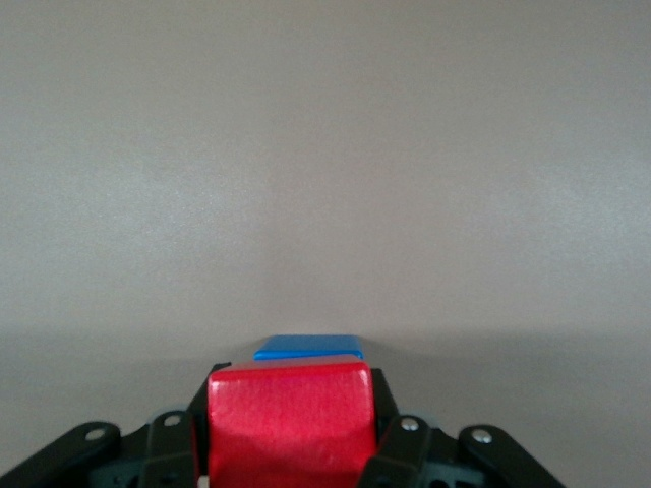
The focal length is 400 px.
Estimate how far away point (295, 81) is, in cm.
22.8
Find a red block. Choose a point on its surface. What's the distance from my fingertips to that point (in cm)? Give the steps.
Where the fingertips would meet: pixel (302, 388), depth ≈ 16.4 cm
Red block: pixel (292, 421), depth ≈ 12.0 cm
Forward = object depth - fingertip depth = 12.0 - 16.4 = -4.4 cm
Right of the fingertips ≈ 0.0 cm
Down from the fingertips ≈ -0.6 cm
Distance = √(forward² + right² + down²) = √((-4.4)² + 0.0² + (-0.6)²) = 4.4 cm
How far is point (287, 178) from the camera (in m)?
0.224
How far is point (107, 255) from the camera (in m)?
0.224
